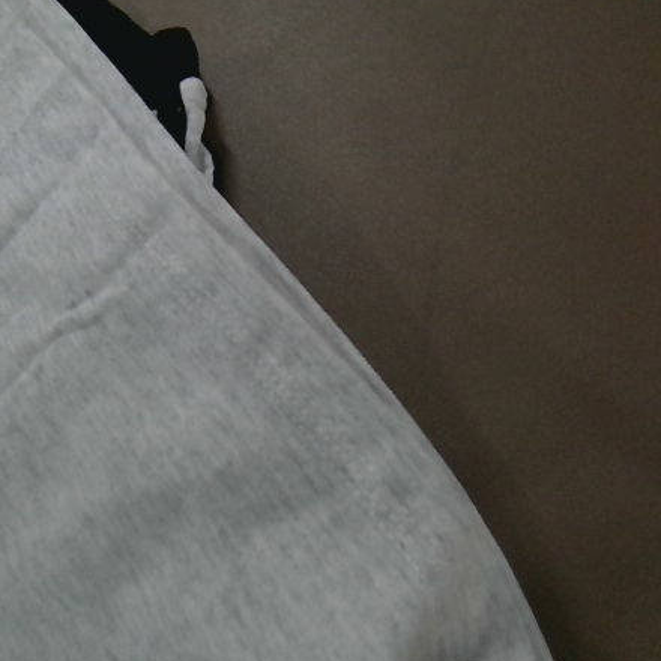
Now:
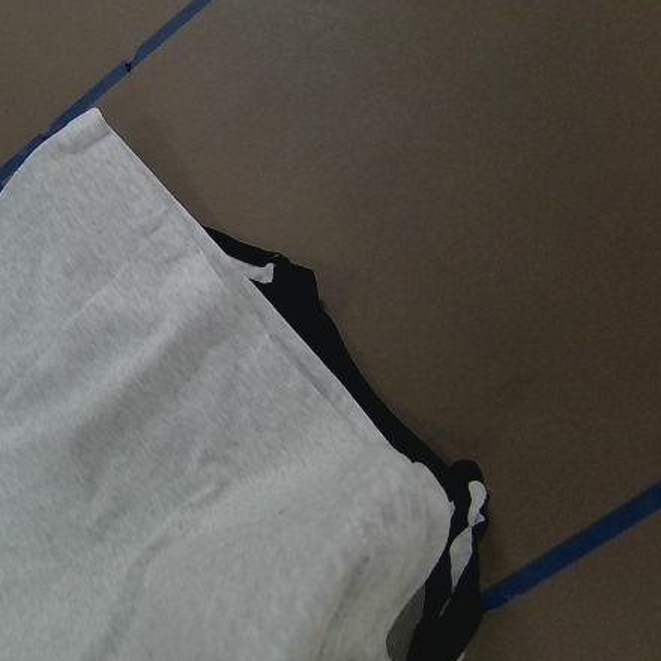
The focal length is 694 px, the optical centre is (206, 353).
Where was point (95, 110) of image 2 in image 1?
out of view
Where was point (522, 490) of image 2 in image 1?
out of view
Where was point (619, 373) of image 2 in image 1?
out of view
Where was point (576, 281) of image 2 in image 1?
out of view
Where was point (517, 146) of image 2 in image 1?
out of view
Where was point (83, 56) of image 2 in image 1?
out of view
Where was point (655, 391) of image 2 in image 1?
out of view
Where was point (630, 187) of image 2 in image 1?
out of view
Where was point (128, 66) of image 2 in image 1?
out of view
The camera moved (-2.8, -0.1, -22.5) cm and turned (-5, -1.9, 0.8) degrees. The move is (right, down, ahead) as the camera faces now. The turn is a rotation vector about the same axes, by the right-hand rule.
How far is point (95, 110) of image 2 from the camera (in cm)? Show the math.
Match in image 1: out of view, so can't triangulate
Depth by eye ≈ 46.0 cm
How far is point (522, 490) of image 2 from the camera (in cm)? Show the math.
Match in image 1: out of view, so can't triangulate
Depth by eye ≈ 35.6 cm
